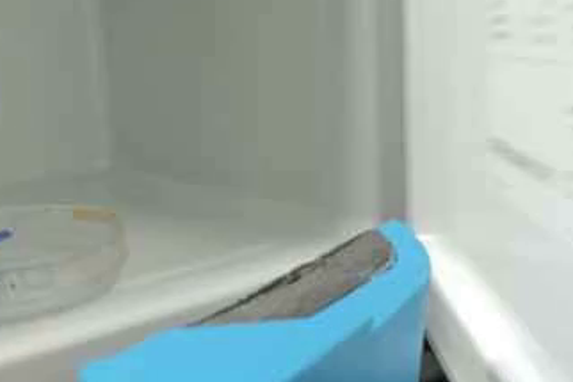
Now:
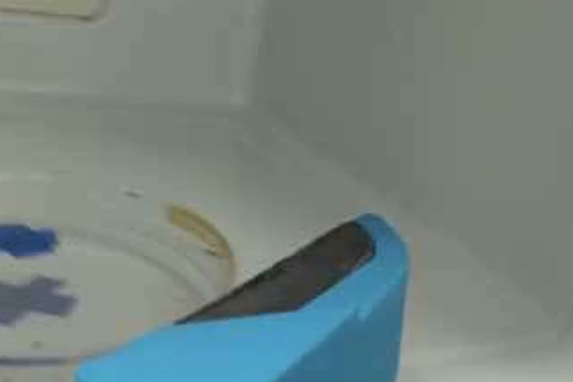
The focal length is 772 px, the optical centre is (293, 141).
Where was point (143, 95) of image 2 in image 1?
[30, 174]
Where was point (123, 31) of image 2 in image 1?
[4, 129]
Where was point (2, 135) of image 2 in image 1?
out of view
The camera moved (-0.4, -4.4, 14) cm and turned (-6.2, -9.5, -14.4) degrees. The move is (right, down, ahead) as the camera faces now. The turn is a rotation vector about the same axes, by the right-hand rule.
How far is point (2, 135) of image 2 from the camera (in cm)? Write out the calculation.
Same point in image 1: out of view, so can't triangulate
Depth by eye ≈ 32.7 cm
